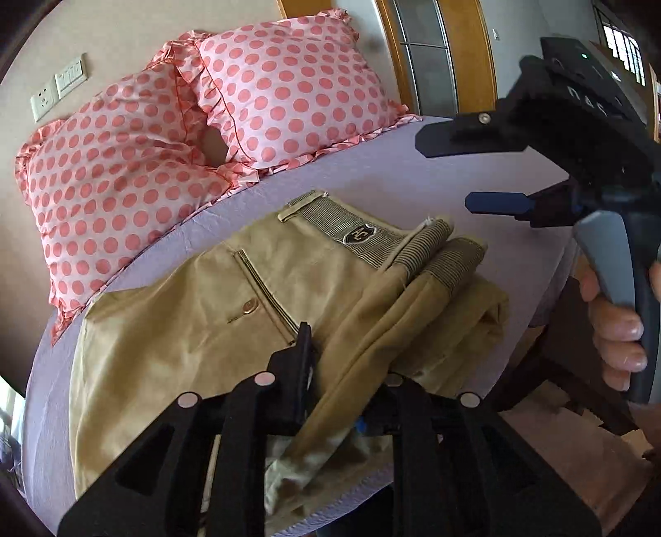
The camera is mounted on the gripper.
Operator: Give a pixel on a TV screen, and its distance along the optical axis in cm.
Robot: This image doesn't seem to have a TV screen in it.
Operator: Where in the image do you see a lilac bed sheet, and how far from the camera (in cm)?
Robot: 393,182, 29.4 cm
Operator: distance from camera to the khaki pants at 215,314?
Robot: 16.2 cm
